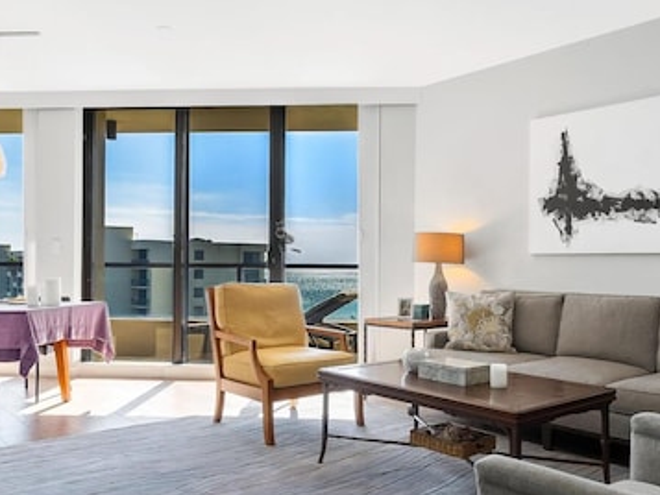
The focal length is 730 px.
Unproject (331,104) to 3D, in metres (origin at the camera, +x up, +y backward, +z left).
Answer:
(1.22, -6.25, -0.02)

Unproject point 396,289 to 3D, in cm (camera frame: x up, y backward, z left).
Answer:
(-35, -606, -56)

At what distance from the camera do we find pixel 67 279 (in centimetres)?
656

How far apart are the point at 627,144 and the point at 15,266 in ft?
17.4

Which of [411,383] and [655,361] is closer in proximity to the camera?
[411,383]

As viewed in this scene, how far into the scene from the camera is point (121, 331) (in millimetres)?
6722

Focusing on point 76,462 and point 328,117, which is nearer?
point 76,462

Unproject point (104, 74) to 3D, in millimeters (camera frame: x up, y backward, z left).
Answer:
(1375, -5918, 1792)

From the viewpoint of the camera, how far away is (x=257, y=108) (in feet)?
21.5

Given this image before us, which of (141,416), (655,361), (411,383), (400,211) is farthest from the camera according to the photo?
(400,211)

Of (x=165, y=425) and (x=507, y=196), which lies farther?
(x=507, y=196)

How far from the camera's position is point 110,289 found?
6.71 m

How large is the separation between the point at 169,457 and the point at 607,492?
2.82 metres

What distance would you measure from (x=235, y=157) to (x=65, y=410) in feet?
8.75

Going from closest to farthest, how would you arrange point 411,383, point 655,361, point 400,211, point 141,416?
point 411,383 < point 655,361 < point 141,416 < point 400,211

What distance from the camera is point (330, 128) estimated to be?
6.46 metres

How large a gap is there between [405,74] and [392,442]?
3150 mm

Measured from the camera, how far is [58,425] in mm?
4530

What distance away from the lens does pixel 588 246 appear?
471cm

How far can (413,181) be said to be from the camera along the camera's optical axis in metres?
6.06

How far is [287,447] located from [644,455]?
2231 millimetres

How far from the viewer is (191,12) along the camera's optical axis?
14.3 feet

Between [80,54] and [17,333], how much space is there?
2.11 m
